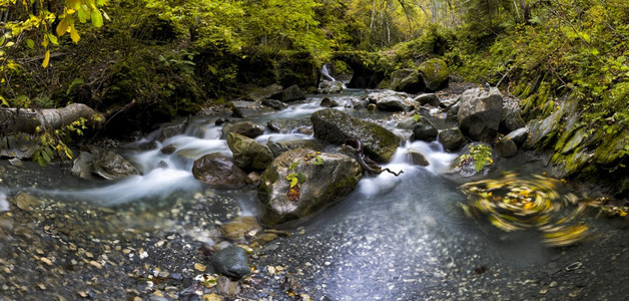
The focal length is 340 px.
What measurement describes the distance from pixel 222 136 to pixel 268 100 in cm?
423

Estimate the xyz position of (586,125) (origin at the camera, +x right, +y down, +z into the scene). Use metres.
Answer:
(4.61, -0.42, 5.81)

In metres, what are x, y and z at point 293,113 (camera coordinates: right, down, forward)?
(-0.69, -1.24, 11.60)

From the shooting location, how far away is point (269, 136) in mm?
8680

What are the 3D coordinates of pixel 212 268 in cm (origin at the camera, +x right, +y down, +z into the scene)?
(-121, 140, 409)

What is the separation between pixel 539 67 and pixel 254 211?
27.0 feet

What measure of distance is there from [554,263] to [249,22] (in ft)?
34.9

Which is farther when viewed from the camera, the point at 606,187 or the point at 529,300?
the point at 606,187

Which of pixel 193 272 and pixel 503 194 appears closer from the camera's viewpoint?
pixel 193 272

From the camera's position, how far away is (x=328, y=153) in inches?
275

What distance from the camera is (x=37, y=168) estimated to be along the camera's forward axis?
5.66 meters

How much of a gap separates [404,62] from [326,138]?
13.0 meters

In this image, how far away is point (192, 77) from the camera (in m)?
11.0

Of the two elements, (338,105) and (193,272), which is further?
(338,105)

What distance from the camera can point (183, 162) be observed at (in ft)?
24.0

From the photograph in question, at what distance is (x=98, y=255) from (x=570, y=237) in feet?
18.3

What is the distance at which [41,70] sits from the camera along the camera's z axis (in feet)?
21.8

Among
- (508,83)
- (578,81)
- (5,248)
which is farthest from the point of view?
(508,83)

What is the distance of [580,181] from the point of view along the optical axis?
212 inches

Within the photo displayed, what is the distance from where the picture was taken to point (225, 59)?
1247 centimetres

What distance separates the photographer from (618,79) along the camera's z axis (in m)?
5.55

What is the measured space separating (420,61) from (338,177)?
49.6 feet

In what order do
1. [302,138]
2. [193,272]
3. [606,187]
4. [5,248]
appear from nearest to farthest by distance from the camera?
[5,248] → [193,272] → [606,187] → [302,138]
